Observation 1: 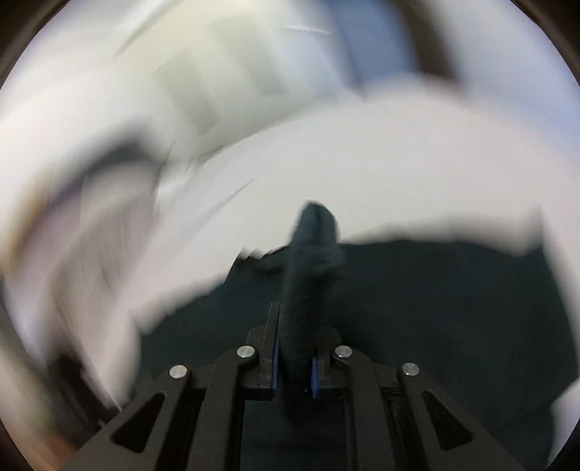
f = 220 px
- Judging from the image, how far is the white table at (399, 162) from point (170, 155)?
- 2.183 m
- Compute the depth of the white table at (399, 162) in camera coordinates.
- 0.319 m
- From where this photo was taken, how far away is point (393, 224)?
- 0.237 m
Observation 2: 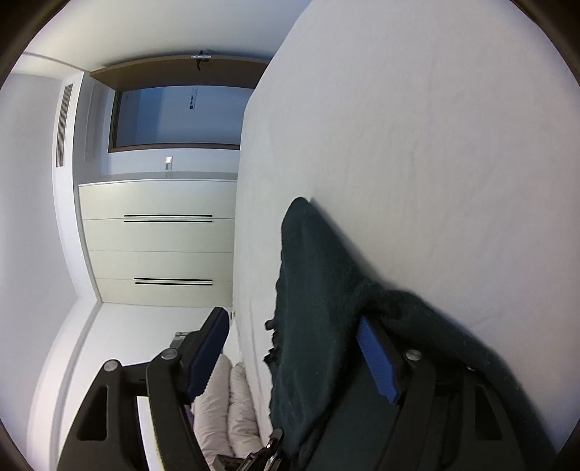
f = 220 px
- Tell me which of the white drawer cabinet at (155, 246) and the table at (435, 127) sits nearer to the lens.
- the table
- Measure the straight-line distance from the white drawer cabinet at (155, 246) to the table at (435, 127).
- 2.643 m
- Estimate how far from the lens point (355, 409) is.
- 0.127 m
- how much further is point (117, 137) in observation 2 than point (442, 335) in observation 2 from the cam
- 2.053 m
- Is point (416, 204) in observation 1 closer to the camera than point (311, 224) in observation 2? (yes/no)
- no
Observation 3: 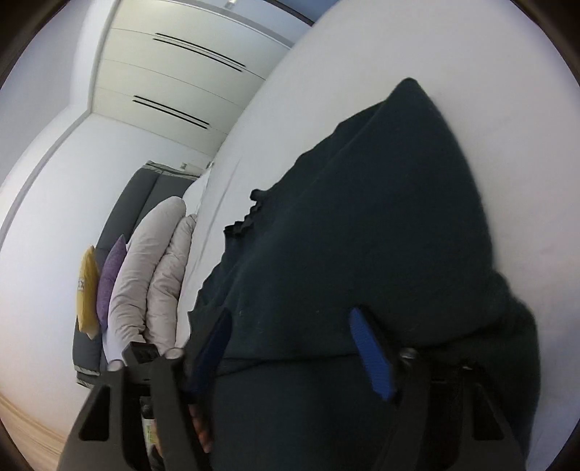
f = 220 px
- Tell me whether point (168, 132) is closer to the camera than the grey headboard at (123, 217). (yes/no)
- no
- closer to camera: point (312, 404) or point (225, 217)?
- point (312, 404)
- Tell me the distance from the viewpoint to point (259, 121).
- 0.571 m
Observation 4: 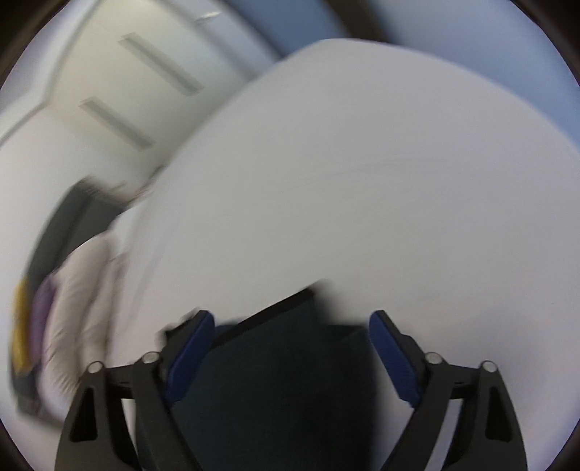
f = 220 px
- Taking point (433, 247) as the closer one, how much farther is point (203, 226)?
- 0.252 m
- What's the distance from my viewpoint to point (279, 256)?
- 0.252 m
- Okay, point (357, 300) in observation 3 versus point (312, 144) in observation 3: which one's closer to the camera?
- point (357, 300) in observation 3
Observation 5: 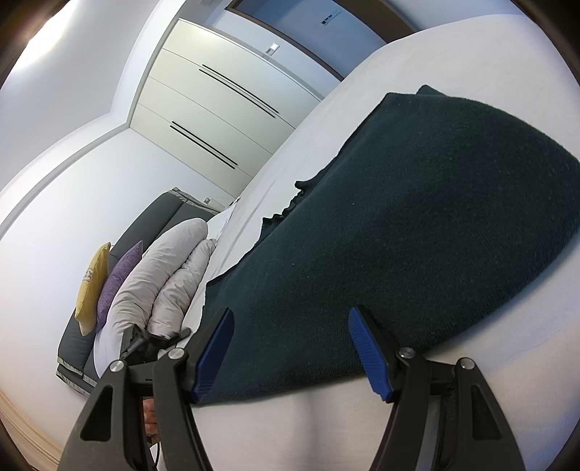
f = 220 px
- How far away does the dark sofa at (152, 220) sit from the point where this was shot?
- 1.636 m
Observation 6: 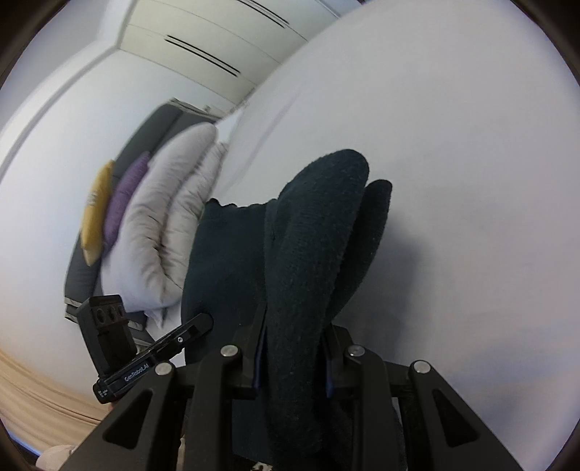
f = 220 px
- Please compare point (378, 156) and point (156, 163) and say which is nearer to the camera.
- point (378, 156)
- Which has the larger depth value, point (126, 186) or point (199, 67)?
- point (199, 67)
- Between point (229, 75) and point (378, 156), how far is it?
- 2.557 m
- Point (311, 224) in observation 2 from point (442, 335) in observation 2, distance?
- 0.146 m
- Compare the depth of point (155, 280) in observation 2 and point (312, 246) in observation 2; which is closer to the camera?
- point (312, 246) in observation 2
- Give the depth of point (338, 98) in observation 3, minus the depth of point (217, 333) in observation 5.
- 0.130 m
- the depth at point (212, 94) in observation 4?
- 1.624 m
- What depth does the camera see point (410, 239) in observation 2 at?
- 0.107 m
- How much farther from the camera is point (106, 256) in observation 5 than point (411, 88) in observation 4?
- 0.575 m
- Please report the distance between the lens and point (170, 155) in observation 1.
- 1.838 m
